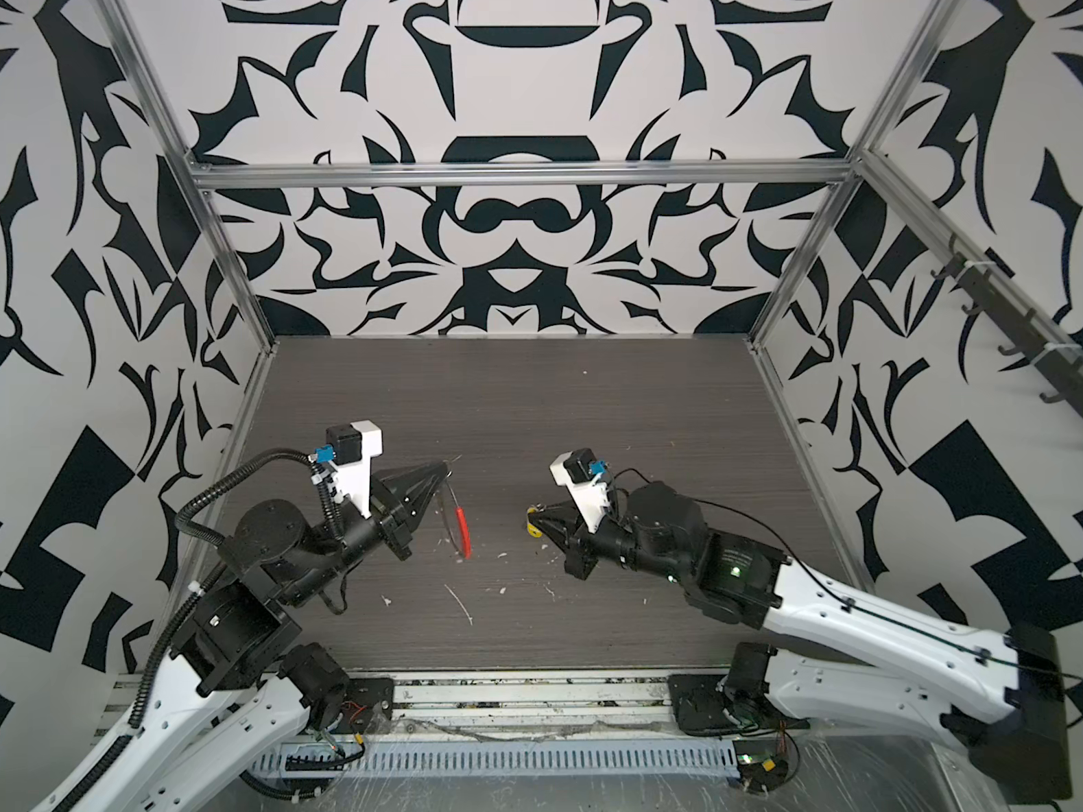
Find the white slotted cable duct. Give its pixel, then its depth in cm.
(691, 756), 71.6 cm
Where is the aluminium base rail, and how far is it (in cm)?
(433, 707), 76.3 cm
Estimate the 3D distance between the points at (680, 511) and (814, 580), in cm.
14.0
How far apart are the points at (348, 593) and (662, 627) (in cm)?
52.5
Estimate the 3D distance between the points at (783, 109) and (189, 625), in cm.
111.2
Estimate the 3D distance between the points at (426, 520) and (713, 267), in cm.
88.8
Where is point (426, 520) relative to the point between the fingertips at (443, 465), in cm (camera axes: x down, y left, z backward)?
5.8, 1.7, 2.0
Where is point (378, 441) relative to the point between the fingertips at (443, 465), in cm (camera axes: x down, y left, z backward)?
-3.6, 5.6, 8.3
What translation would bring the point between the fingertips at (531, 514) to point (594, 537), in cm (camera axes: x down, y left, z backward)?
0.6, -6.7, 8.6
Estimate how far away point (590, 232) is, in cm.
106.8
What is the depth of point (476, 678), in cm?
78.4
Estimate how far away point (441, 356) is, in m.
1.264
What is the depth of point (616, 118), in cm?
89.6
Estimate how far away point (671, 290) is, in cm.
118.6
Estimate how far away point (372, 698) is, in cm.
75.3
